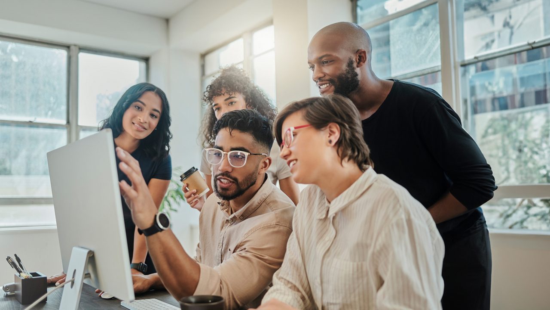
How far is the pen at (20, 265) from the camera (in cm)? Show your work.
Opposite edges: (16, 253), (28, 275)
Physical span parallel to the image plane ≈ 9.2 cm
Apparent span = sqrt((28 - 16)^2 + (275 - 253)^2) = 25 px
Focal length ≈ 450 px
Distance from the camera = focal length * physical span / apparent span = 450 * 9.2 / 25 = 165.6 cm
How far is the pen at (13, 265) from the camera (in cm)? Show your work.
Opposite edges: (6, 257), (22, 272)
Physical span parallel to the image plane ≈ 8.0 cm
Apparent span = sqrt((22 - 6)^2 + (272 - 257)^2) = 22 px
Distance from the camera = focal length * physical span / apparent span = 450 * 8.0 / 22 = 163.6 cm
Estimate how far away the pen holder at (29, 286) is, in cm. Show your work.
Opposite edges: (15, 288), (47, 288)
Physical span parallel to the image plane ≈ 10.7 cm
Apparent span = 47 - 15 = 32 px
Distance from the camera = focal length * physical span / apparent span = 450 * 10.7 / 32 = 150.5 cm
